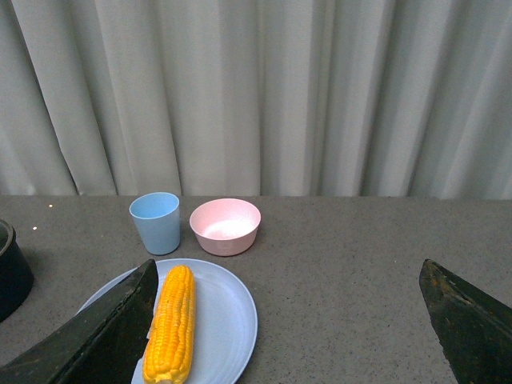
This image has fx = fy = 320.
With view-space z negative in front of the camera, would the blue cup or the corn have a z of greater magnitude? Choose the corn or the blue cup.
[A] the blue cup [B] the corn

A

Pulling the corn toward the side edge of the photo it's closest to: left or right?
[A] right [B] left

B

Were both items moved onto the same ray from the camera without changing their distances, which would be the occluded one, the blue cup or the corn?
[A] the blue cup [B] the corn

A

